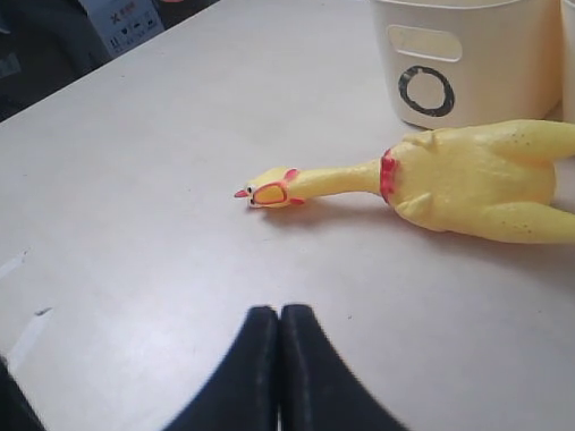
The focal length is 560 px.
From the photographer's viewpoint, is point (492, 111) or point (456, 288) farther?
point (492, 111)

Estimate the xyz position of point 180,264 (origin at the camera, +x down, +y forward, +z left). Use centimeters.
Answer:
(4.6, 52.7, 10.1)

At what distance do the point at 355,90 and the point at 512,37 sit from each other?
25.3 cm

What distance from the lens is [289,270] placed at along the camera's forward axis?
48.4cm

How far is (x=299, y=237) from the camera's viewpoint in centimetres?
51.3

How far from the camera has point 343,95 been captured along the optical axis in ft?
2.254

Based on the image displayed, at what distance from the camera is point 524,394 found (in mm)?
353

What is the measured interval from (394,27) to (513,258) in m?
0.234

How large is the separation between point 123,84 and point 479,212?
0.662 m

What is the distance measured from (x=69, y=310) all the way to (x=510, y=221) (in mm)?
388

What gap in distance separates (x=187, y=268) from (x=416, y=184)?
221 millimetres

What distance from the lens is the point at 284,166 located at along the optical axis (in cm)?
60.5

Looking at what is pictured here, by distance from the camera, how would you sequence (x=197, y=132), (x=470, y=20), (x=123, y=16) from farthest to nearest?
(x=123, y=16) → (x=197, y=132) → (x=470, y=20)

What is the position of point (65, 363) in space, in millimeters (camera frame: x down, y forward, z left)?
(123, 472, 186)

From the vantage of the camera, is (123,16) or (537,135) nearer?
(537,135)

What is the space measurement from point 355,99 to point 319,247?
0.820 feet

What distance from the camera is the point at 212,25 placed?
3.277 ft

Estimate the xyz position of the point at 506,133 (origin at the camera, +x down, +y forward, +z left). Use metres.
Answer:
(-0.061, 0.418, -0.162)

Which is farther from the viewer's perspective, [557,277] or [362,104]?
[362,104]

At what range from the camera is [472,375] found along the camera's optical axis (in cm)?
37.0

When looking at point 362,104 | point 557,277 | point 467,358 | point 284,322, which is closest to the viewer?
point 284,322

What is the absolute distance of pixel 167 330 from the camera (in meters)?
0.469

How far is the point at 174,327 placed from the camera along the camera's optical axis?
1.539 feet
